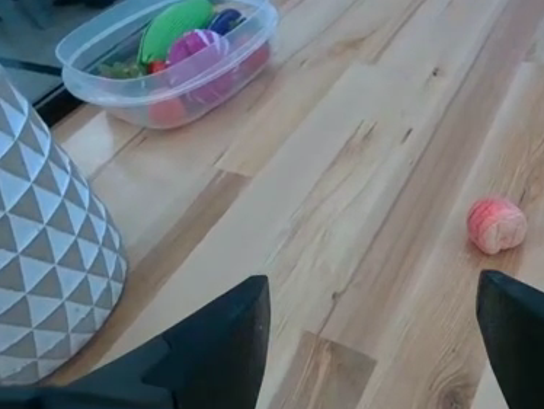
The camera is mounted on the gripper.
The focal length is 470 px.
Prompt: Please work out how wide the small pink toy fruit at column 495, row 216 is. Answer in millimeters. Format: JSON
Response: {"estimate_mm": 28}

